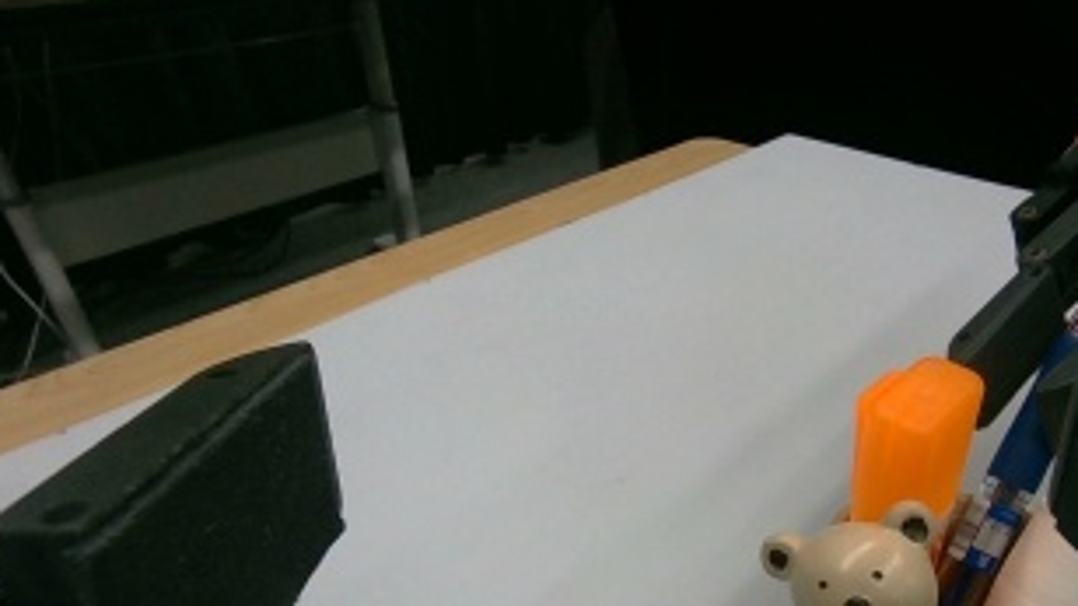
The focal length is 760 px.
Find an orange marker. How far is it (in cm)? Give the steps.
Position in the image: (922, 401)
Edge pixels: (859, 436), (967, 445)
Size in the image = √((967 - 859)² + (445 - 436)²) = 108 px
Actual size ≈ 2.5 cm
Distance = focal length × actual size / size in the image = 760 × 2.5 / 108 = 17.6 cm
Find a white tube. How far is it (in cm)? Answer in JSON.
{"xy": [1055, 604], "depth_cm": 16.4}
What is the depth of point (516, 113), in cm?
253.5
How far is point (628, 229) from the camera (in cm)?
52.8
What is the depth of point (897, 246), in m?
0.503
